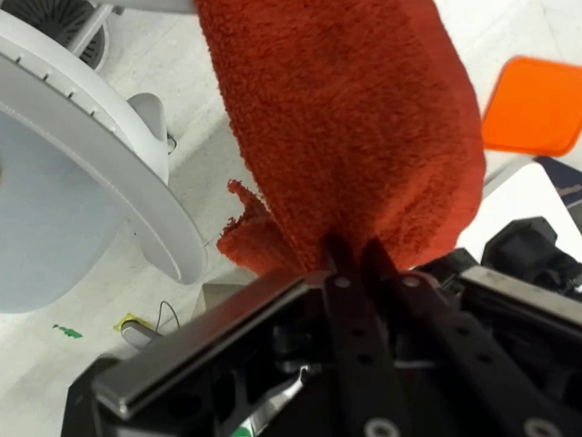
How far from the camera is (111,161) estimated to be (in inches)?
12.69

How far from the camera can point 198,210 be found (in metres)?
1.315

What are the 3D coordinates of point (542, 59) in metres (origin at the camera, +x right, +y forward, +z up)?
(0.759, 1.367, 0.481)

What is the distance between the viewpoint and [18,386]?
145.7cm

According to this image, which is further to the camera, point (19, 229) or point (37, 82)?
point (19, 229)

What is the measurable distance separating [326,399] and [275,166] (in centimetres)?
10.2

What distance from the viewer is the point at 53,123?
0.302 meters

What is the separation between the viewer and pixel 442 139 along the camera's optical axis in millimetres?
165

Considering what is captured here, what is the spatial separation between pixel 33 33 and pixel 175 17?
499 mm

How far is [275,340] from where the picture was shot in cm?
10.8

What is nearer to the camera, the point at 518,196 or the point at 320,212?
the point at 320,212

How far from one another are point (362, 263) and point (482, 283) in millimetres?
38

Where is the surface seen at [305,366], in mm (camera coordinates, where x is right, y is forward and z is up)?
(4, 123, -41)

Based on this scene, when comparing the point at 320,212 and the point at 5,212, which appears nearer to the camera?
the point at 320,212

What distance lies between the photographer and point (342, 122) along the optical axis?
172 mm

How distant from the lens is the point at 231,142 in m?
1.240

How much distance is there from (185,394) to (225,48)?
0.461 ft

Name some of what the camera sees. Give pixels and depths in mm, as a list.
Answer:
- chair [91,139]: 308 mm
- orange square [544,107]: 1415 mm
- towel [339,121]: 172 mm
